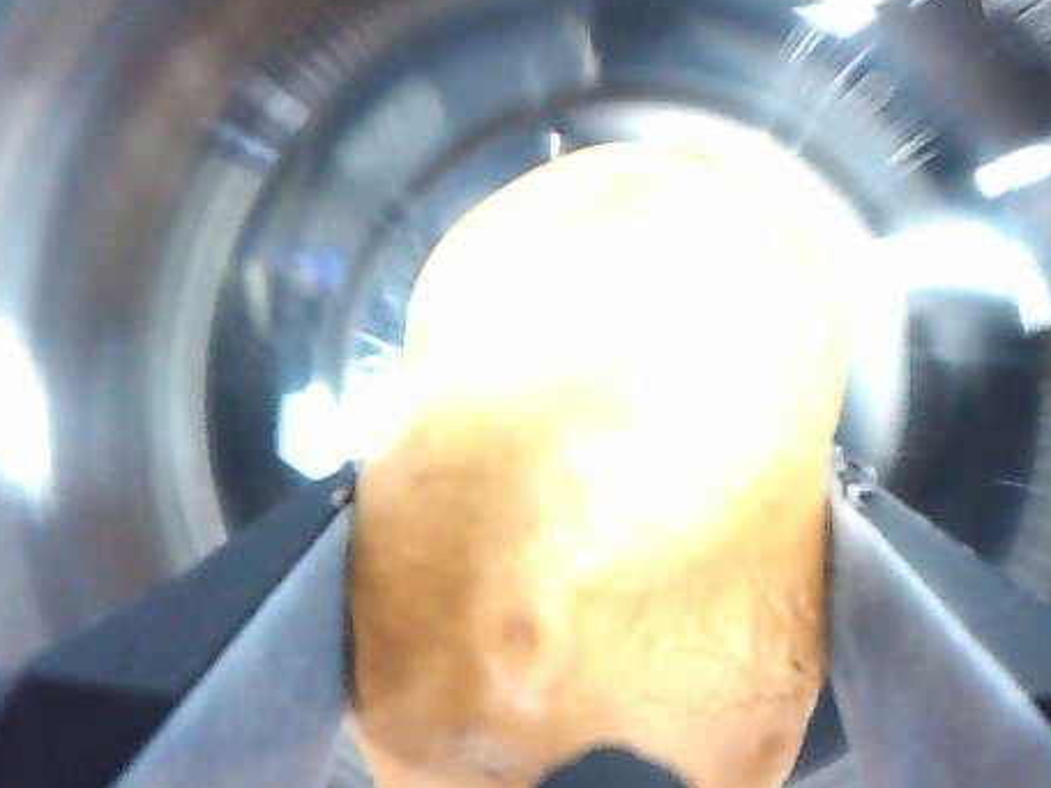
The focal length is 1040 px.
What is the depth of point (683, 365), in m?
0.106
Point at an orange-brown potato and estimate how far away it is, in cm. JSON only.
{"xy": [588, 554], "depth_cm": 9.9}
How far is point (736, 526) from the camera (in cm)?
10.4
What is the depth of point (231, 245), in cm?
20.9
